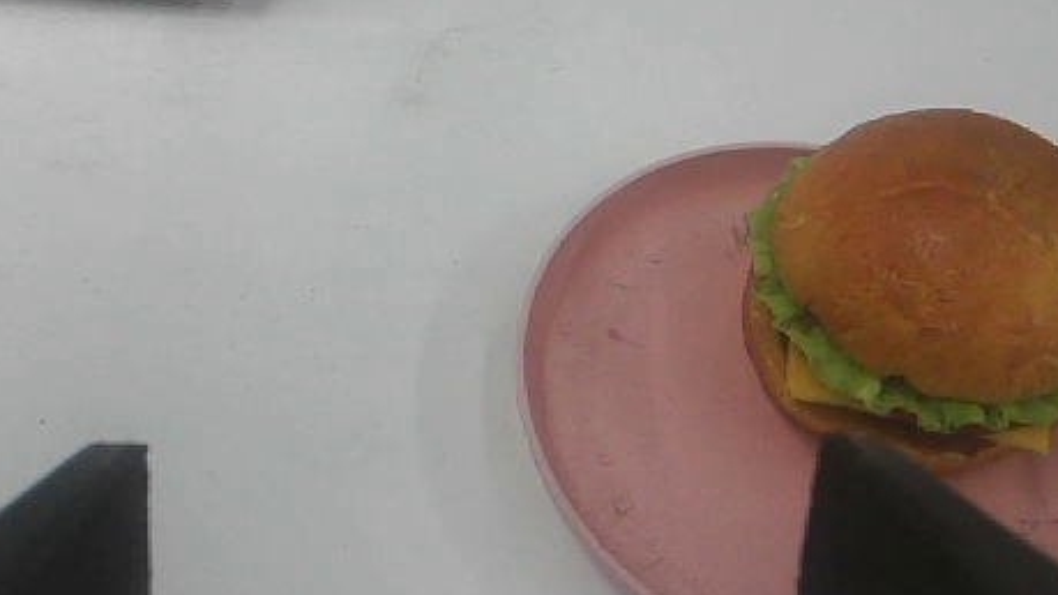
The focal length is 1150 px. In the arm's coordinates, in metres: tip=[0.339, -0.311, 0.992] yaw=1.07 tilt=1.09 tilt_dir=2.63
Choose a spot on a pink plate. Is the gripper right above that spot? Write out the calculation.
Pink plate: at (641, 432)
Going straight down, the gripper lands: below the image
Offset right in the image ≈ 0.066 m
Offset up in the image ≈ 0.149 m
Image right, in the arm's axes = (cos(yaw), sin(yaw)) = (cos(1.07), sin(1.07)) = (0.480, 0.877)
Image up, in the arm's axes = (-sin(yaw), cos(yaw)) = (-0.877, 0.480)
Move = offset right × image right + offset up × image up = 0.066 × (0.480, 0.877) + 0.149 × (-0.877, 0.480) = (-0.099, 0.129) m
New position = tip + move = (0.339, -0.311) + (-0.099, 0.129) = (0.240, -0.182) m
Distance to move = √((-0.099)² + 0.129²) = 0.163 m
Lined up (within 0.02 m)? 0.163 ≥ 0.02, so no
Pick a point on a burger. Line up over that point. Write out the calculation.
Burger: at (941, 294)
Going straight down, the gripper lands: below the image
Offset right in the image ≈ 0.139 m
Offset up in the image ≈ 0.146 m
Image right, in the arm's axes = (cos(yaw), sin(yaw)) = (cos(1.07), sin(1.07)) = (0.480, 0.877)
Image up, in the arm's axes = (-sin(yaw), cos(yaw)) = (-0.877, 0.480)
Move = offset right × image right + offset up × image up = 0.139 × (0.480, 0.877) + 0.146 × (-0.877, 0.480) = (-0.061, 0.192) m
New position = tip + move = (0.339, -0.311) + (-0.061, 0.192) = (0.278, -0.119) m
Distance to move = √((-0.061)² + 0.192²) = 0.201 m
Lined up to begin with (within 0.02 m)? 0.201 ≥ 0.02, so no
